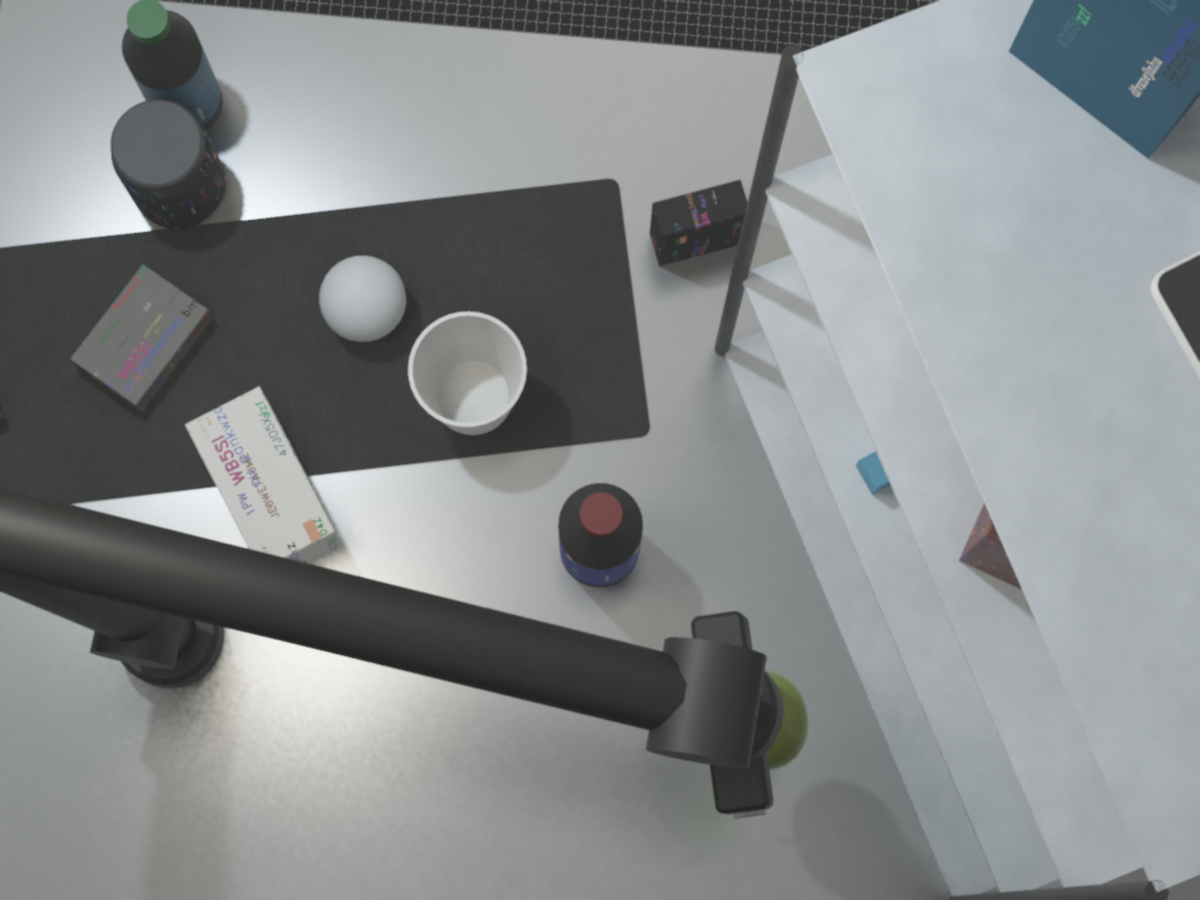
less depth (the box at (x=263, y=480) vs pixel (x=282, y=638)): Pixel (x=282, y=638)
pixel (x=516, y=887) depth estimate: 1.8 meters
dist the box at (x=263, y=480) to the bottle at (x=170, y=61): 0.3 meters
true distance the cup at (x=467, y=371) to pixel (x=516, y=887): 0.4 meters
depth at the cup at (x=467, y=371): 1.9 meters
